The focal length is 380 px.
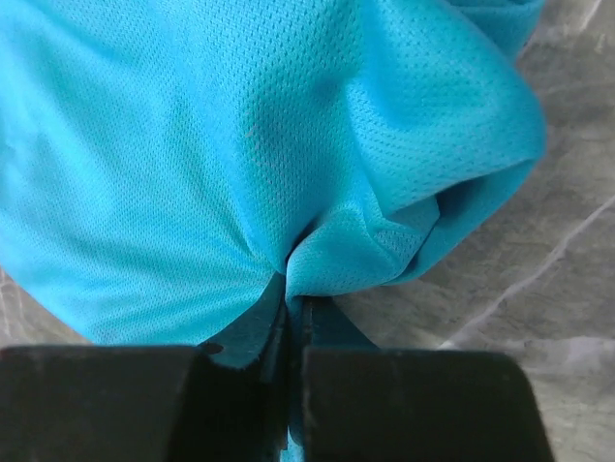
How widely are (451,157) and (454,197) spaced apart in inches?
0.80

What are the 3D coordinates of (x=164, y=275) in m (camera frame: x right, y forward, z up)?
(-0.058, 0.155, -0.018)

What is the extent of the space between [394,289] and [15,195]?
0.165 meters

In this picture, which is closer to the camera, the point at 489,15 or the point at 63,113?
the point at 489,15

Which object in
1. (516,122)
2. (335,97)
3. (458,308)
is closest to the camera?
(516,122)

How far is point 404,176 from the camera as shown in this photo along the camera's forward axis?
0.307 ft

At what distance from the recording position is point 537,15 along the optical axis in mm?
82

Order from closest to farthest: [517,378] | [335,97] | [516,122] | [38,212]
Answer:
1. [517,378]
2. [516,122]
3. [335,97]
4. [38,212]

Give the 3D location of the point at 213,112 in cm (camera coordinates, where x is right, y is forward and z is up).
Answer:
(-2.8, 11.3, 3.5)

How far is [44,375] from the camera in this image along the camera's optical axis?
3.3 cm

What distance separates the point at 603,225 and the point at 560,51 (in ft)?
0.147

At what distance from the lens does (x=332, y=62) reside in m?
0.098

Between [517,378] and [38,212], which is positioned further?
[38,212]

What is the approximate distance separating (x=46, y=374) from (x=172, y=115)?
0.365 ft

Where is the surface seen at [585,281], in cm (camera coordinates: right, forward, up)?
(7.7, 10.4, -1.4)

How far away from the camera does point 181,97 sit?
0.124m

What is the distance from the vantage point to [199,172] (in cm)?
13.3

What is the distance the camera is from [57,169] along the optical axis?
15.6cm

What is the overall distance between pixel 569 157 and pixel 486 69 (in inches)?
1.33

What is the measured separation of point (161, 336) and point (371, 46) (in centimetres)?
14.2

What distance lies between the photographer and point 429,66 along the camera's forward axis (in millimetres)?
84

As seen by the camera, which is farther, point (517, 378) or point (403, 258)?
point (403, 258)

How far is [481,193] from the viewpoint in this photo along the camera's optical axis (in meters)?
0.100
